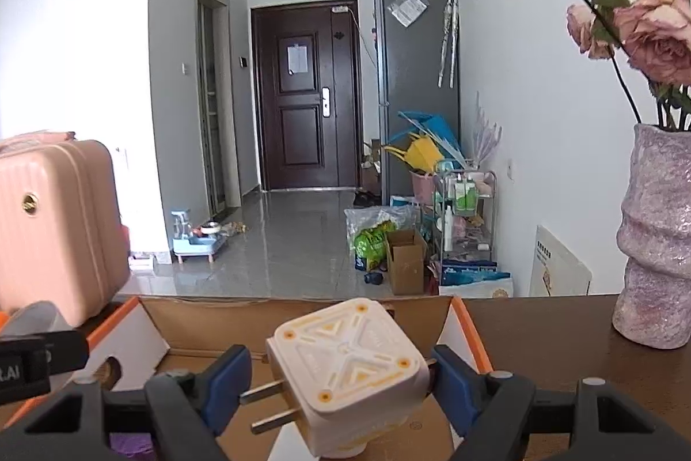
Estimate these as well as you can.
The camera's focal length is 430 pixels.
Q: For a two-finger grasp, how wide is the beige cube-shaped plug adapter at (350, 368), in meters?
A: 0.040
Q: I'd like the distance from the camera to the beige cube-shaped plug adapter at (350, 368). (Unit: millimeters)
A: 118
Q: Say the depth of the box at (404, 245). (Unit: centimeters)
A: 238.3
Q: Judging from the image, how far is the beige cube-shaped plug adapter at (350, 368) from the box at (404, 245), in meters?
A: 2.294
